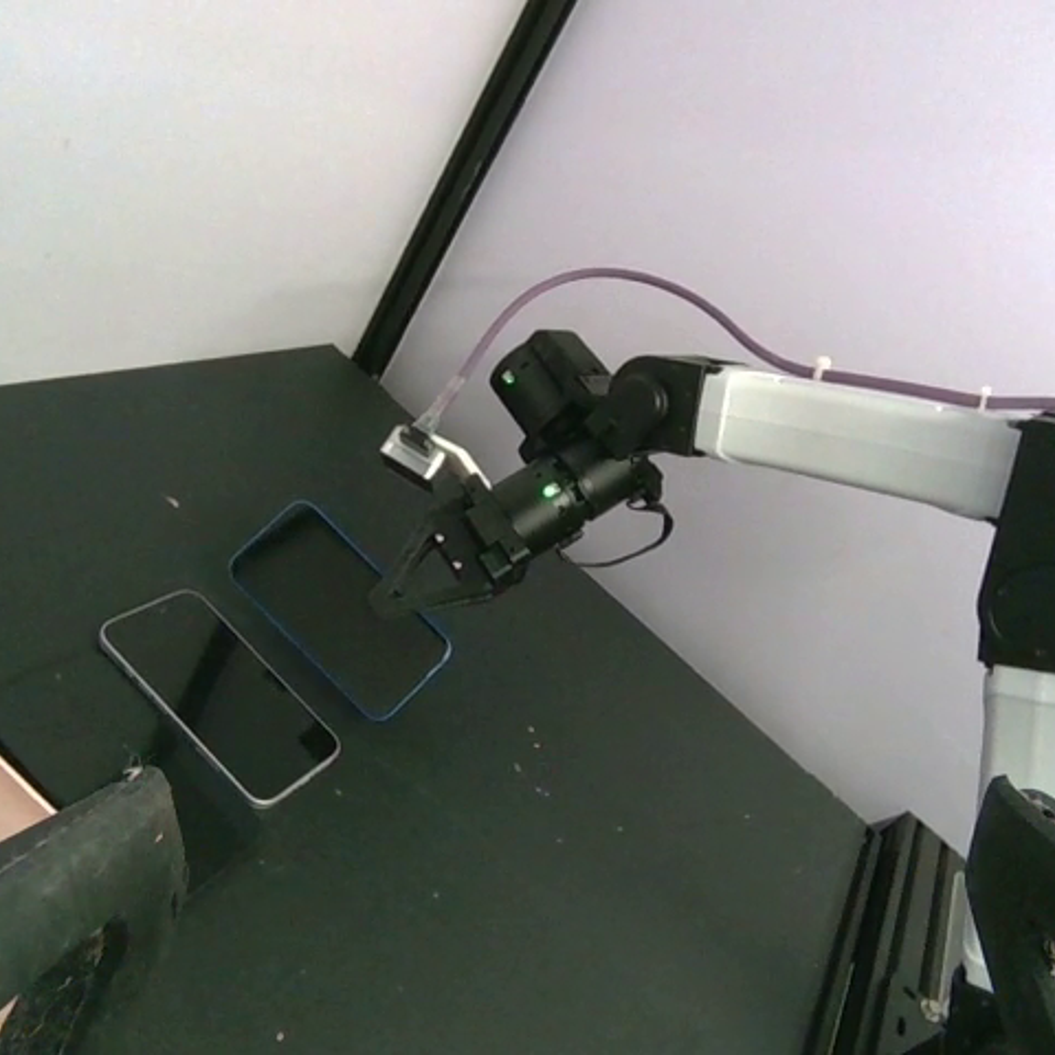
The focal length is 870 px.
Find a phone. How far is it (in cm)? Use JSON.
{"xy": [185, 658], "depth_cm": 51.9}
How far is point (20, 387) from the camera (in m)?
0.615
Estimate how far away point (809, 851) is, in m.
0.712
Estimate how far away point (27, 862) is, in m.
0.072
